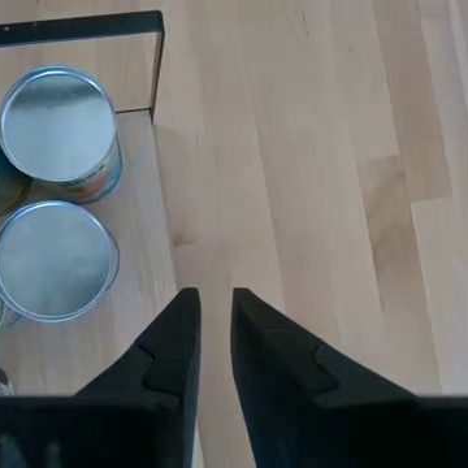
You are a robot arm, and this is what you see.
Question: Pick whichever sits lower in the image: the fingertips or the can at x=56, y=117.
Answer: the fingertips

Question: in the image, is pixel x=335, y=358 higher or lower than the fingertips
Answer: lower

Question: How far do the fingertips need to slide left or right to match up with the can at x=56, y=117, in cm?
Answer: 8.4 cm left

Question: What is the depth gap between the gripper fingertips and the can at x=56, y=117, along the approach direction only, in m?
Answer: 0.156 m

